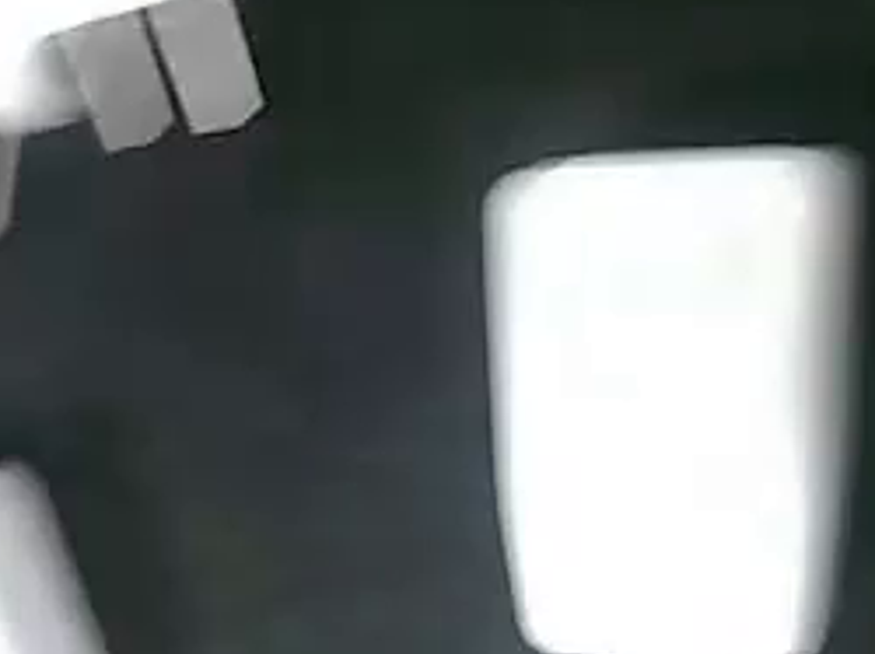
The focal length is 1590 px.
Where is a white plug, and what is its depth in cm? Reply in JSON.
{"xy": [670, 292], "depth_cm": 15.2}
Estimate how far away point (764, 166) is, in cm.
14.6
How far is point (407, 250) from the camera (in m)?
0.17
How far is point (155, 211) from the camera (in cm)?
17.8
